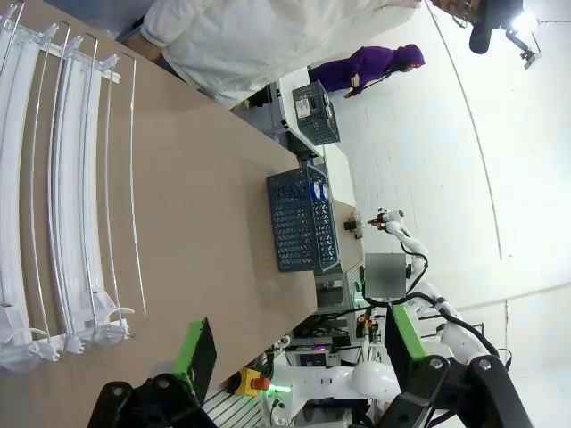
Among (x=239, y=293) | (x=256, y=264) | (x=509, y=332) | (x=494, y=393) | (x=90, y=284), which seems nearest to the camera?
(x=494, y=393)

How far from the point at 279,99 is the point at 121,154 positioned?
947 millimetres

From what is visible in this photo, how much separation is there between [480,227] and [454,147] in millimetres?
1220

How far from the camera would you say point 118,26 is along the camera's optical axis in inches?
55.03

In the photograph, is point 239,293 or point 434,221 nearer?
point 239,293

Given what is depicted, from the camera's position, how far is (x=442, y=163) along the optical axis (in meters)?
4.276

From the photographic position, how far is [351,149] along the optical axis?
4891mm

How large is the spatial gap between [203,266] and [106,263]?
0.727 ft

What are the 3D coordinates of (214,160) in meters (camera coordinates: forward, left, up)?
(0.661, 0.164, 0.149)

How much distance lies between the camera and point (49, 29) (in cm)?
25.4

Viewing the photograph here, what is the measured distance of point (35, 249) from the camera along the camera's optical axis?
267 mm

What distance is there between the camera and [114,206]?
1.297ft

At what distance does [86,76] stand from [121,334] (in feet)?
1.149

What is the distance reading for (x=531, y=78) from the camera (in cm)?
357.0

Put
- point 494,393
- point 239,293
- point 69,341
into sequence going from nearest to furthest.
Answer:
point 494,393 → point 69,341 → point 239,293

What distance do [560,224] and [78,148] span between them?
16.824 feet

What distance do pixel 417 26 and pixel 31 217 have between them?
230.90 inches

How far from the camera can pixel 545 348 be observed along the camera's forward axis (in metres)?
3.415

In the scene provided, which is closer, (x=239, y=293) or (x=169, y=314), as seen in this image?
(x=169, y=314)

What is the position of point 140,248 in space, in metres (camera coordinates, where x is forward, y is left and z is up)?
(0.433, 0.220, -0.025)

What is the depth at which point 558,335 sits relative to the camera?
333.3 centimetres

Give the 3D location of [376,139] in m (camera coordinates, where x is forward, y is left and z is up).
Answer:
(4.706, -1.307, 1.405)

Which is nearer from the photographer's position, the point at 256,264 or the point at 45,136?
the point at 45,136
